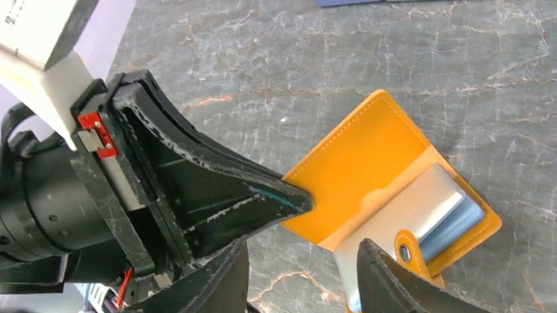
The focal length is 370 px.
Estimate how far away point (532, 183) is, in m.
0.220
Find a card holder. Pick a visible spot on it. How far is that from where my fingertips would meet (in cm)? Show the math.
Where the fingertips would meet: pixel (302, 246), depth ≈ 15.0 cm
Card holder: pixel (375, 156), depth ≈ 22.4 cm
Forward = object depth - fingertip depth = 22.4 - 15.0 = 7.4 cm
Right of the fingertips ≈ 4.3 cm
Down from the fingertips ≈ -4.6 cm
Total distance = sqrt(forward^2 + right^2 + down^2) = sqrt(7.4^2 + 4.3^2 + (-4.6)^2) = 9.7 cm
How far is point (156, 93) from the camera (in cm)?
18.8
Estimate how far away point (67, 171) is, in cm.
17.3
